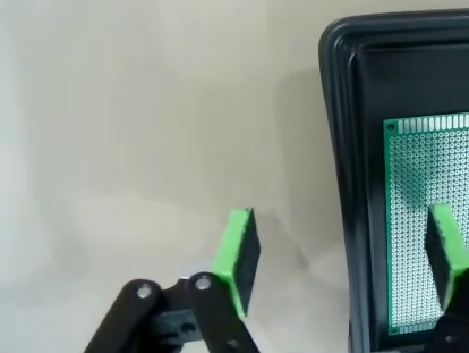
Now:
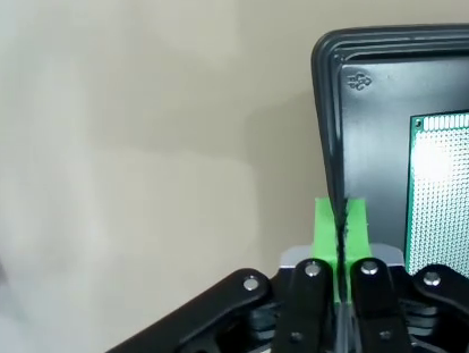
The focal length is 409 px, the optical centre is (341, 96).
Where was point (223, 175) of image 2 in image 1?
[2, 188]
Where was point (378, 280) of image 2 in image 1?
on the gripper
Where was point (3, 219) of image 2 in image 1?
out of view
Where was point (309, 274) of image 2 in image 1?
on the gripper
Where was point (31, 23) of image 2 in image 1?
out of view
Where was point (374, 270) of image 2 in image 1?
on the gripper
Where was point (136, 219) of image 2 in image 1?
out of view
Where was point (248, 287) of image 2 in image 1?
on the gripper
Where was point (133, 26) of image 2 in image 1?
out of view
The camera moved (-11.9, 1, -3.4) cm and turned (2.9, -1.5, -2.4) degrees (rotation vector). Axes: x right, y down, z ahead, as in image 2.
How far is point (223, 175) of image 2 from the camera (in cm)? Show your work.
In image 1: (2, 188)
Lens distortion: too large to triangulate
Depth by eye: about 19.5 cm
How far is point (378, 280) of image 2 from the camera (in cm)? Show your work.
In image 1: it moves with the camera, so can't triangulate
Depth by eye: about 10.1 cm
